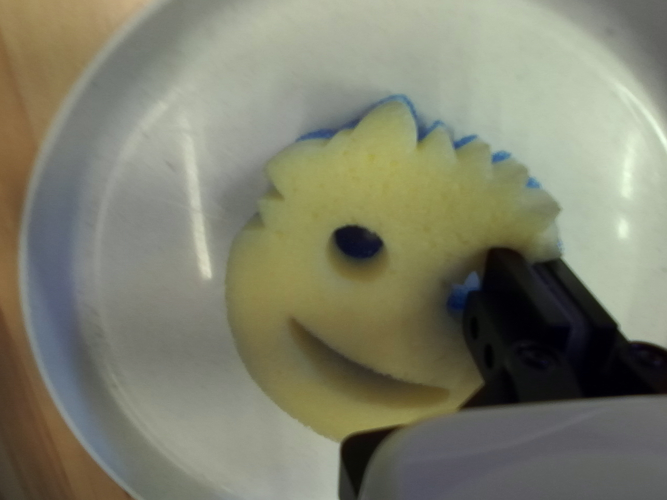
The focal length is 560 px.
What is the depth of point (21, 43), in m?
0.177
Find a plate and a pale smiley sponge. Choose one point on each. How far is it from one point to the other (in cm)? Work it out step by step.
Plate: at (612, 88), depth ≈ 17.2 cm
Pale smiley sponge: at (352, 349), depth ≈ 17.1 cm
Offset across the image ≈ 11.4 cm
Depth offset = 17.2 − 17.1 = 0.1 cm
Total distance = √(offset across the image² + depth offset²) = √(11.4² + 0.1²) = 11.4 cm
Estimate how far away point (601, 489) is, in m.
0.068
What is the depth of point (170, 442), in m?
0.239
